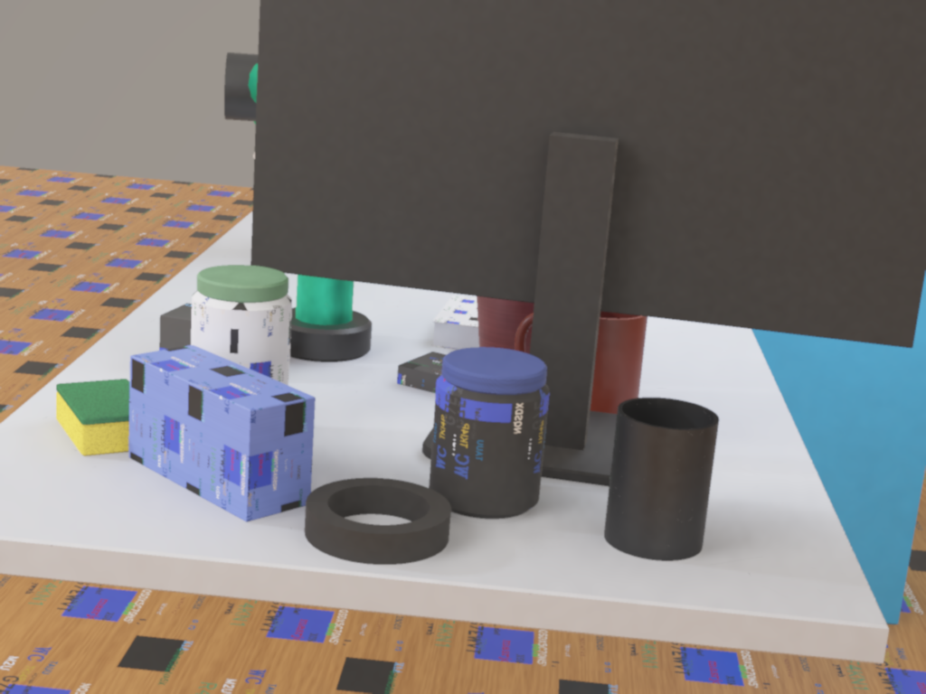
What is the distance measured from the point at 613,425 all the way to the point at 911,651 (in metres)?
1.23

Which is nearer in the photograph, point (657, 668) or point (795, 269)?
point (795, 269)

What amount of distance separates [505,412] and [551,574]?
0.13 m

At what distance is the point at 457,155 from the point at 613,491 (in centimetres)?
33.7

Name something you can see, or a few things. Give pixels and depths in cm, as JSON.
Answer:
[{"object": "mug", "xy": [660, 478], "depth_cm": 105.5}, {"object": "box", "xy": [222, 431], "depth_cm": 108.9}]

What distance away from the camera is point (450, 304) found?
5.409 ft

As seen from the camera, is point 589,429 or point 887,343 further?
point 589,429

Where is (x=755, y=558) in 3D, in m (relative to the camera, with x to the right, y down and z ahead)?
(0.220, 0.159, 1.091)

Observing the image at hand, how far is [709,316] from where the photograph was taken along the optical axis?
4.064ft

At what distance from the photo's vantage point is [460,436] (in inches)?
43.56

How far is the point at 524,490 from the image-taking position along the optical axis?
3.686 ft

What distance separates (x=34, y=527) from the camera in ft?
3.44

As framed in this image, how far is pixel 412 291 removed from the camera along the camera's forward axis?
5.945 feet

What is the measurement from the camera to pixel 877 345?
7.505 ft

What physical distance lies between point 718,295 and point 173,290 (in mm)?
750

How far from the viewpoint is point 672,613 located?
1004 mm

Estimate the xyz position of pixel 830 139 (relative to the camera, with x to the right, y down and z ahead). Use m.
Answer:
(0.300, -0.169, 1.182)

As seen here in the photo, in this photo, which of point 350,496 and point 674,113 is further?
point 674,113
